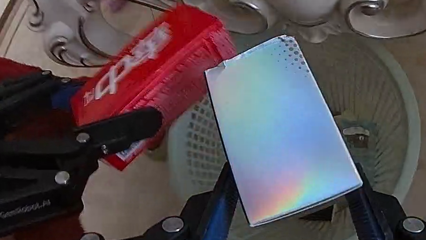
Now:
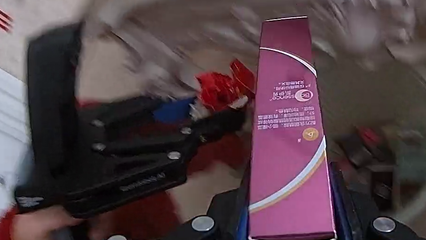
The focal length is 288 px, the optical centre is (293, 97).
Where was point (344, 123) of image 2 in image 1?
hidden
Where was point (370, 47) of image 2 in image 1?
[323, 12]
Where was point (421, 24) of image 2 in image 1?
out of view
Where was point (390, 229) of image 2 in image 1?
on the gripper
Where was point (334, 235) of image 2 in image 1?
on the gripper
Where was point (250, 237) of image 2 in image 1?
on the gripper
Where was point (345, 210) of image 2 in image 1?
on the gripper
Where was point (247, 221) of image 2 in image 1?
on the gripper
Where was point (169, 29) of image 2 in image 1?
out of view
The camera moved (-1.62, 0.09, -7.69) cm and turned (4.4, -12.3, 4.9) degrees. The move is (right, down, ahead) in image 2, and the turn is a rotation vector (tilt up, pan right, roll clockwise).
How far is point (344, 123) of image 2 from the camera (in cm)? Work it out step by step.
In image 1: hidden, so can't triangulate
Depth: about 47.1 cm
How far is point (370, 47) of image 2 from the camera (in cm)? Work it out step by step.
In image 1: (323, 12)
Lens distortion: small
Corrected for the turn = (323, 12) rotated by (-4.4, 12.3, -4.9) degrees = (380, 27)
Shift in y = 27 - 47 = -20 px
Pixels from centre = 27 - 97 = -70 px
Depth = (focal length * move down - pixels from centre * move ahead) / shift = (288 * 0.09 - (-70) * (-7.69)) / (-20) = (25.92 - 538.3) / (-20) = -512.38 / (-20) = 25.6 cm
